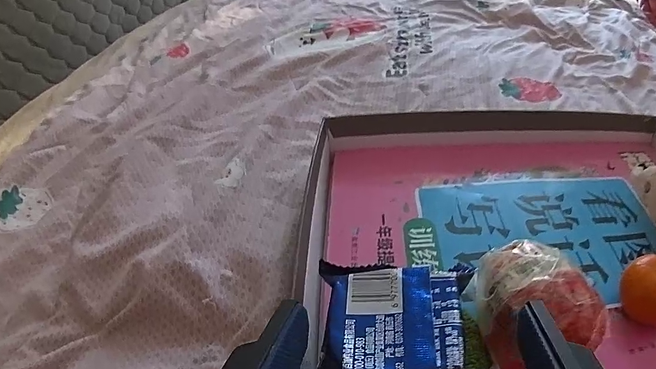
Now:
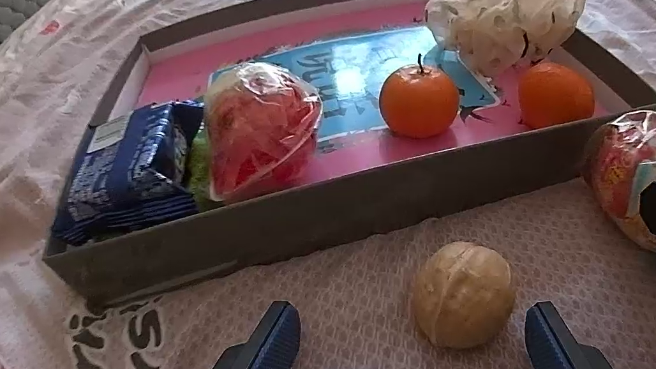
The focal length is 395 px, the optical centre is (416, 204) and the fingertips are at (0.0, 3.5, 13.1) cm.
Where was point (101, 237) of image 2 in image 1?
out of view
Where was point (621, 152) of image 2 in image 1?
out of view
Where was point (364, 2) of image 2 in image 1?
[561, 134]
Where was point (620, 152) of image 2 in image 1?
out of view
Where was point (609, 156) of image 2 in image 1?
out of view
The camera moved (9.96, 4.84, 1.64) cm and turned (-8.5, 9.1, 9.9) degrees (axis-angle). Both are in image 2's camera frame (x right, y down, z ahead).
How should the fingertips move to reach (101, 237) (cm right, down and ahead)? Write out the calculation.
Match in image 1: out of view, so can't triangulate
Depth ≈ 12.0 cm
Right of the camera ≈ -12.6 cm
Down from the camera ≈ 1.3 cm
From the fingertips = (right, down, depth) - fingertips = (-12.6, 1.3, 12.0) - (0.0, 3.5, 13.1) = (-12.6, -2.2, -1.1) cm
Is that point where the fingertips would close? no
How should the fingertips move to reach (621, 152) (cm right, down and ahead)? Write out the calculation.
Match in image 1: out of view, so can't triangulate
Depth ≈ 13.3 cm
Right of the camera ≈ 7.7 cm
Down from the camera ≈ -1.9 cm
From the fingertips = (right, down, depth) - fingertips = (7.7, -1.9, 13.3) - (0.0, 3.5, 13.1) = (7.7, -5.4, 0.2) cm
Is that point where the fingertips would close? no
